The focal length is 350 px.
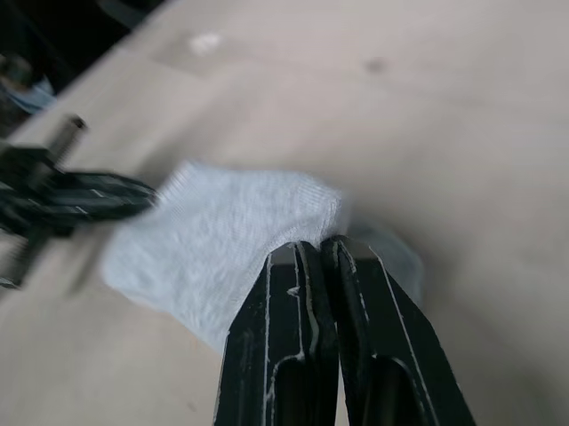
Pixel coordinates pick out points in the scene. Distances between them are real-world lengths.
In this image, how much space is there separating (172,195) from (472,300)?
0.556ft

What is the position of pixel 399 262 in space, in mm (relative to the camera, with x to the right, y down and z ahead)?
(44, 19, 131)

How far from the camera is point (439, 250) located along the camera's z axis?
0.434ft

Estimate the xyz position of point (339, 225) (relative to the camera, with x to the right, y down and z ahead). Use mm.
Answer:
(16, 4, 101)

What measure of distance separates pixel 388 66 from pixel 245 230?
140mm

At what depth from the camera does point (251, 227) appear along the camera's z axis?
155mm

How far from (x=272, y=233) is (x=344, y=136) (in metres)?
0.083

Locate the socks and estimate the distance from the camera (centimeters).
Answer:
(213, 239), 17.2 centimeters

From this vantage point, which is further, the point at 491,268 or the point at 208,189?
the point at 208,189

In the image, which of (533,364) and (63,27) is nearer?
(533,364)

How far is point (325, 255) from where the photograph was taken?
8.7cm

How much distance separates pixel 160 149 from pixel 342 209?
21.7 cm

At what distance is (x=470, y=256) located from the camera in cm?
12.7

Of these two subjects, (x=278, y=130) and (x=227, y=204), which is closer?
(x=227, y=204)

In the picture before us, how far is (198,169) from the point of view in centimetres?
21.5

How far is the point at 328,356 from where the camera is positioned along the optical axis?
0.202ft

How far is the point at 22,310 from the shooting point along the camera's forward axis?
0.785ft

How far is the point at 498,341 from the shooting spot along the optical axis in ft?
0.357
